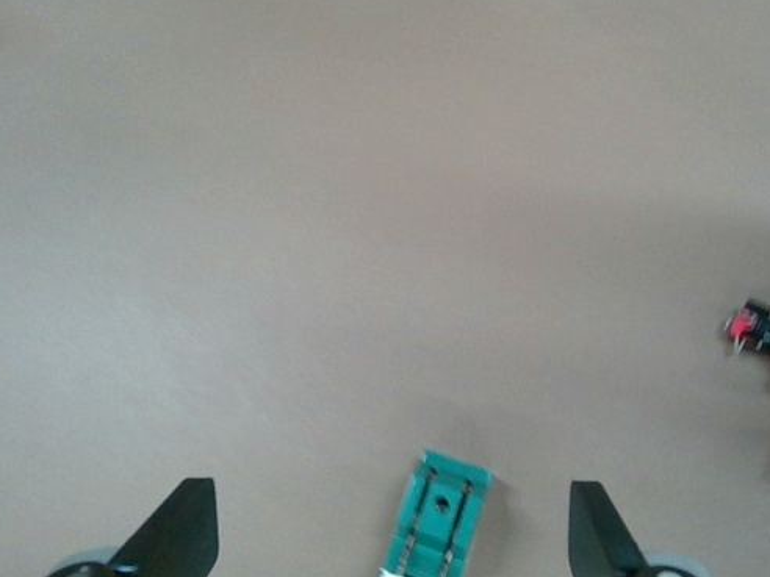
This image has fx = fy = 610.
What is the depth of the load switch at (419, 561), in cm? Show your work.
True span ≈ 4.3 cm
Opposite edges: (388, 551), (463, 575)
Span in the image = √((463 − 388)² + (575 − 551)²) = 79 px
Distance from the camera = focal length × true span / span in the image = 610 × 4.3 / 79 = 33.2 cm
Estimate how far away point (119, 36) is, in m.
0.563
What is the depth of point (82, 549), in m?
0.375
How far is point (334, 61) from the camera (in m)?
0.532
